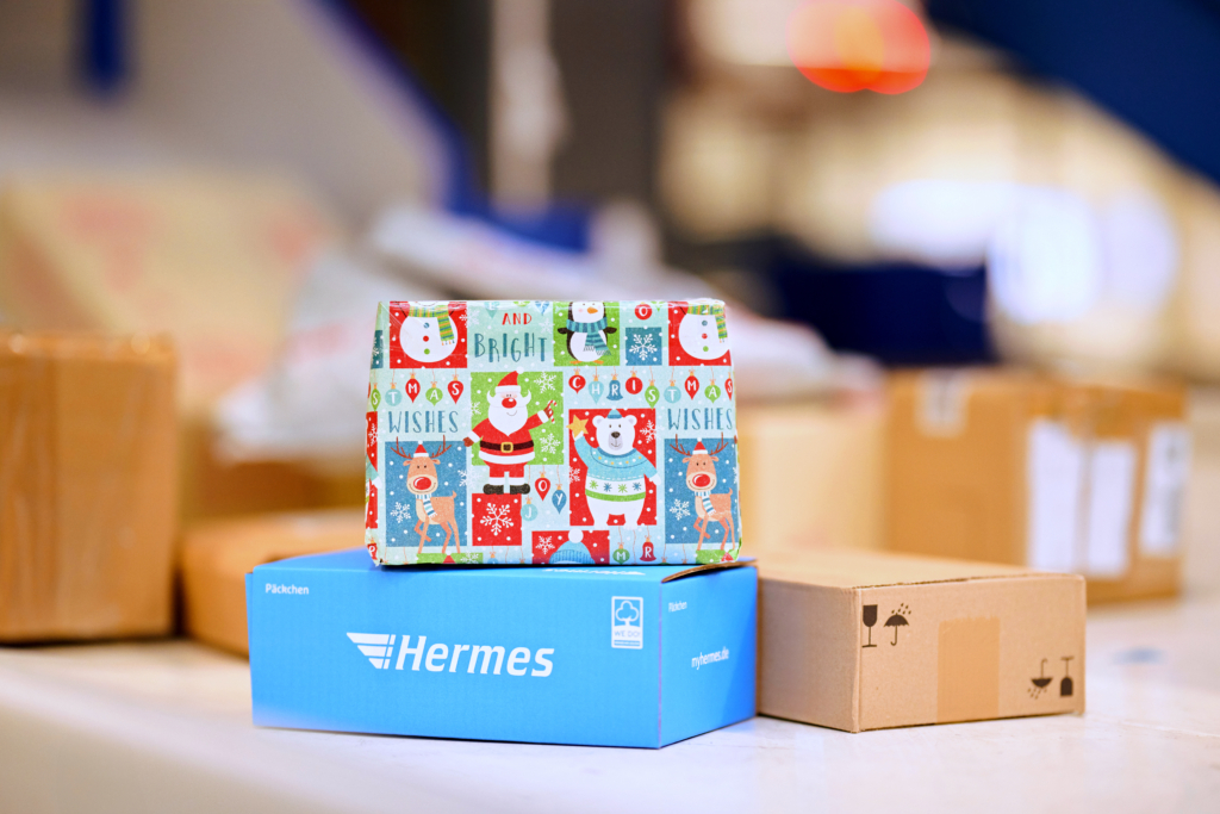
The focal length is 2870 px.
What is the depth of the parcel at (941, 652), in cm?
197.0
